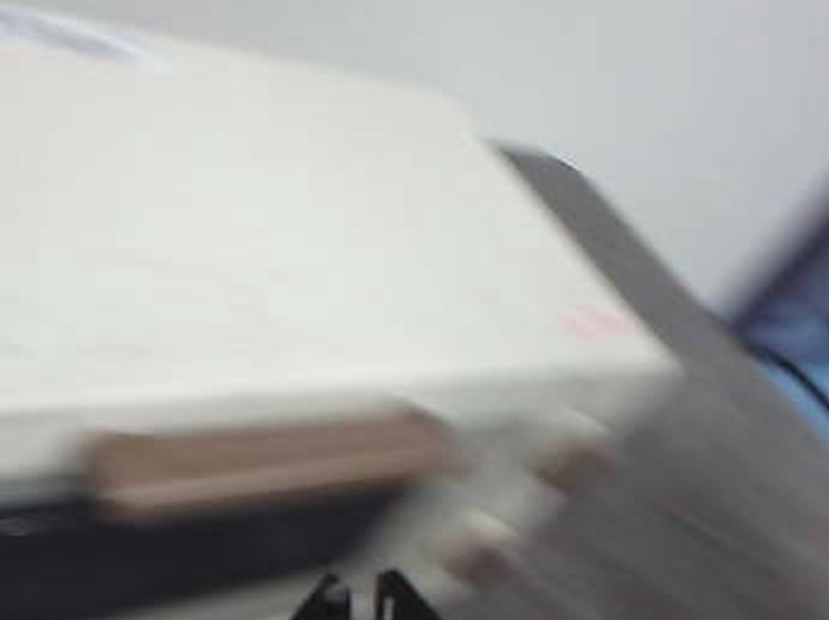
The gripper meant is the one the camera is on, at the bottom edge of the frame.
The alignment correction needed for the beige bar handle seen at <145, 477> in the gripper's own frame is 60 millimeters left and 65 millimeters down.
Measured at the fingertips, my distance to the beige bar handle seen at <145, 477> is 180 millimeters.
